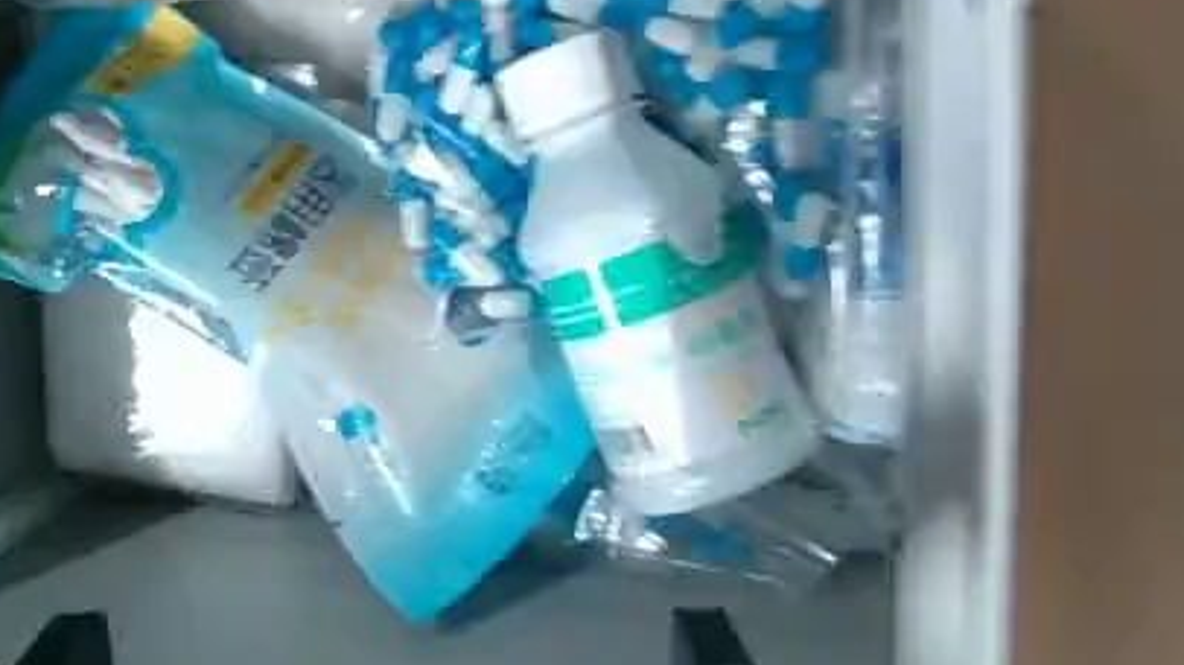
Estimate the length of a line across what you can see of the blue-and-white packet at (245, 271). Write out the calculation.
Real span ≈ 17.2 cm
Edges: (7, 91), (553, 504)
Apparent span = √((553 − 7)² + (504 − 91)²) = 685 px
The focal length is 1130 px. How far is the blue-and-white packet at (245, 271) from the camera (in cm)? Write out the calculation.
Distance from the camera = focal length × real span ÷ apparent span = 1130 × 17.2 ÷ 685 = 28.4 cm
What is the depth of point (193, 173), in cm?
27.2
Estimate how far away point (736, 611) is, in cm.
24.0
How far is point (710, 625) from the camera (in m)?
0.133
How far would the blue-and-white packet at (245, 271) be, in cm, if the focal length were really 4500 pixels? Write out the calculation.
Distance from the camera = focal length × real span ÷ apparent span = 4500 × 17.2 ÷ 685 = 113.0 cm
